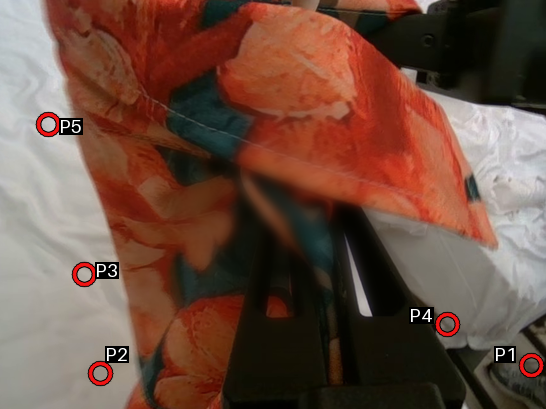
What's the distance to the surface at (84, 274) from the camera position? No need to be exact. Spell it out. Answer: Forty-five centimetres.
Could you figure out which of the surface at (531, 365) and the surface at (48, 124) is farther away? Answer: The surface at (531, 365).
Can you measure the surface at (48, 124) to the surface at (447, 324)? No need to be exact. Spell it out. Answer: One hundred twelve centimetres.
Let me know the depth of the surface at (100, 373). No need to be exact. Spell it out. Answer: Forty-one centimetres.
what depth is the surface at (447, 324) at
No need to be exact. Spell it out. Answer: One hundred eighteen centimetres.
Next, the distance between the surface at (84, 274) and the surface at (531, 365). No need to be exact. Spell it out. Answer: One hundred ninety-two centimetres.
